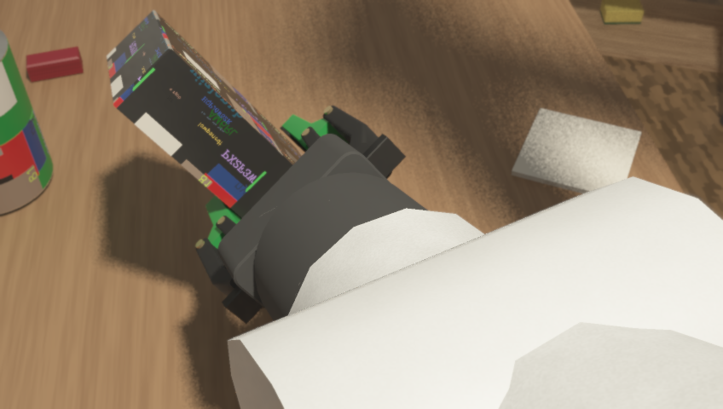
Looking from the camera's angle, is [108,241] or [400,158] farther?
[108,241]

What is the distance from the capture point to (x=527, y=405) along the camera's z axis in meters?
0.171

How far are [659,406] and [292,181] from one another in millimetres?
213

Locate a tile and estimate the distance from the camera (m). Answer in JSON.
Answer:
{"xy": [575, 152], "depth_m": 0.599}

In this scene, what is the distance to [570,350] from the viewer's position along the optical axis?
17.9 cm

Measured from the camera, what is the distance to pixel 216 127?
15.89 inches

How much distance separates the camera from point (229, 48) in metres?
0.705

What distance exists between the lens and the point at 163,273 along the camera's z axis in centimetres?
53.4

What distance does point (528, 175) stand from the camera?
1.916 feet

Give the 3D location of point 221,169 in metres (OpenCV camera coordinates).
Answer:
(-0.067, -0.016, 0.413)

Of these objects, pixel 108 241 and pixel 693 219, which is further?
pixel 108 241

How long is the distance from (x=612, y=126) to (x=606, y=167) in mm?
45

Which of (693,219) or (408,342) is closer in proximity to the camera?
(408,342)

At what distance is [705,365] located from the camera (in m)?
0.160

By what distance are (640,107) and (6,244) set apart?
155.6cm

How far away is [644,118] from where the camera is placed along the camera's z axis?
1828mm

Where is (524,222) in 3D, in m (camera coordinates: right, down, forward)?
(0.042, 0.005, 0.225)

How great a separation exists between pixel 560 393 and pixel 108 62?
34.8 centimetres
